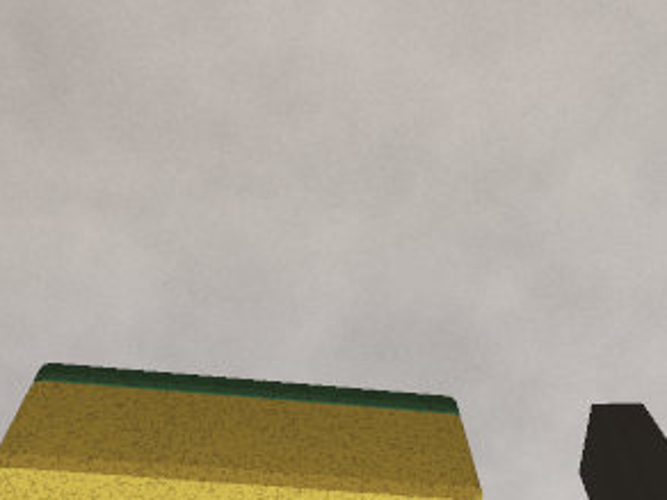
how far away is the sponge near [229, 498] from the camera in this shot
16.7 centimeters

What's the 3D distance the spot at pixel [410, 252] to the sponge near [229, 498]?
6.5 centimeters

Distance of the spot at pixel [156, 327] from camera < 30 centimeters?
Yes

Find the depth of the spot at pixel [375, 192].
17.4 centimeters

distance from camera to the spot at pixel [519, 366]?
19.6 centimeters

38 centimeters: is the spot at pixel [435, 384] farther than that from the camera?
No

